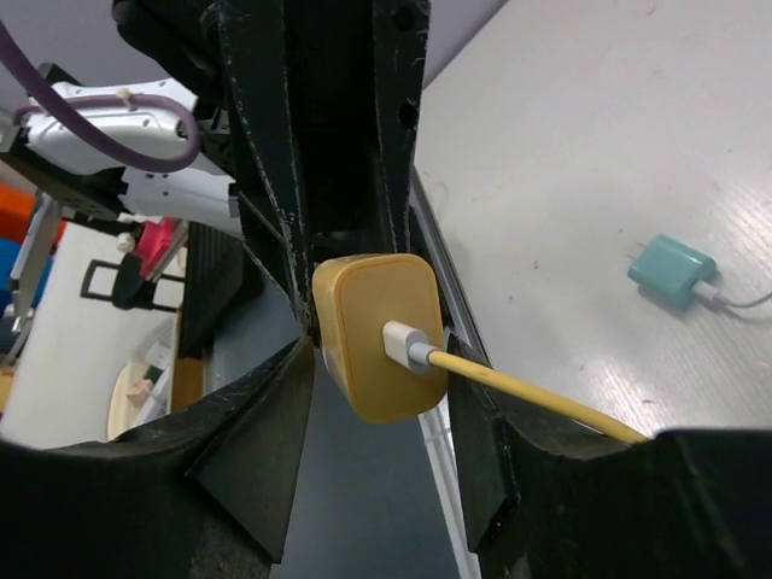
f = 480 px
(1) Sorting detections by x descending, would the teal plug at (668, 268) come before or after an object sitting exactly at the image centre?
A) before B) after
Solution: A)
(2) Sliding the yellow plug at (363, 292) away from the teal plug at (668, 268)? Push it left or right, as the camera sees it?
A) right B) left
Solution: B)
